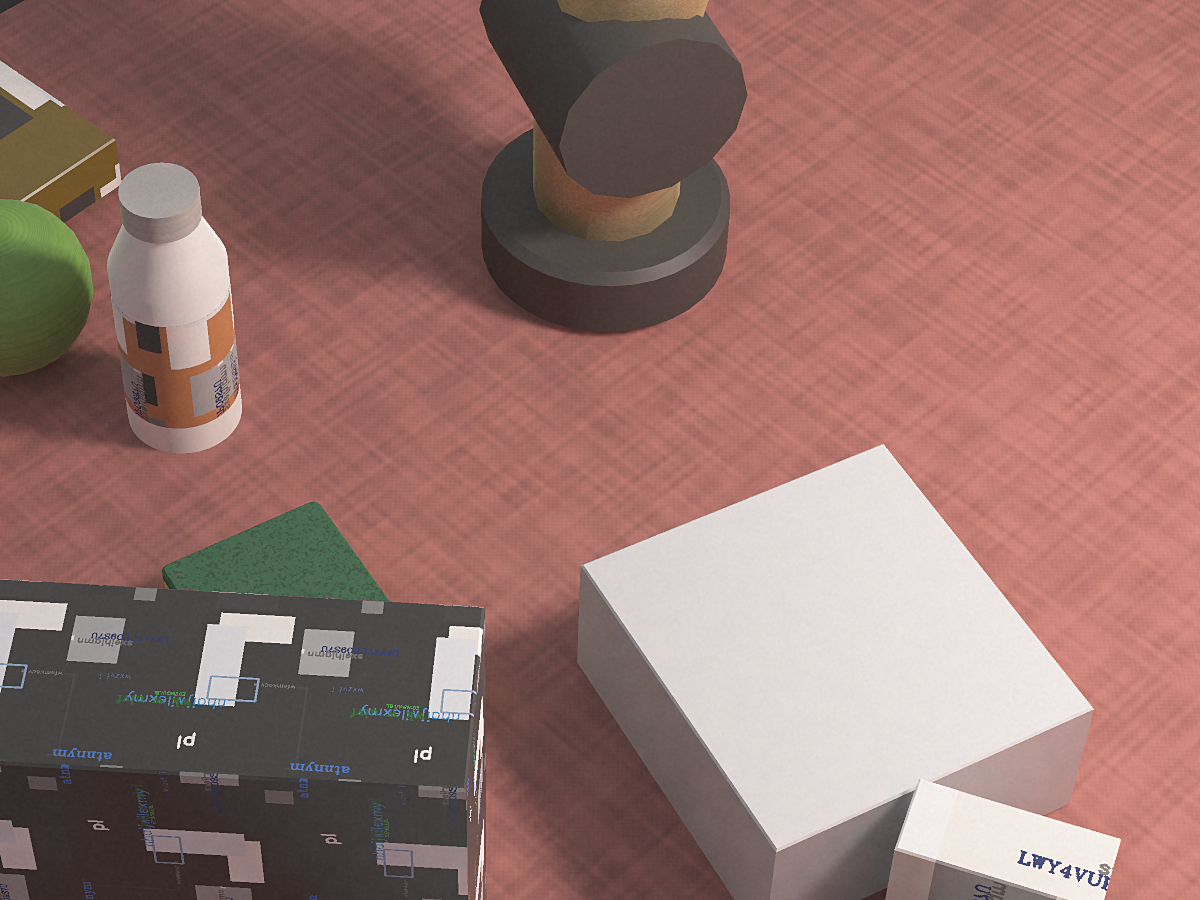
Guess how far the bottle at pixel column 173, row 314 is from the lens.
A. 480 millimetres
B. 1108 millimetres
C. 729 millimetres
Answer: B
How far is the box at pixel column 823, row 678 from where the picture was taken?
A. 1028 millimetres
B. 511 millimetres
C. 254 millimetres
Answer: A
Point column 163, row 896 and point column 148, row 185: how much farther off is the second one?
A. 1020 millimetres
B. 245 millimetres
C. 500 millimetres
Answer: B
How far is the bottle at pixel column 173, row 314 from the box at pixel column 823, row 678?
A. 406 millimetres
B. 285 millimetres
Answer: B
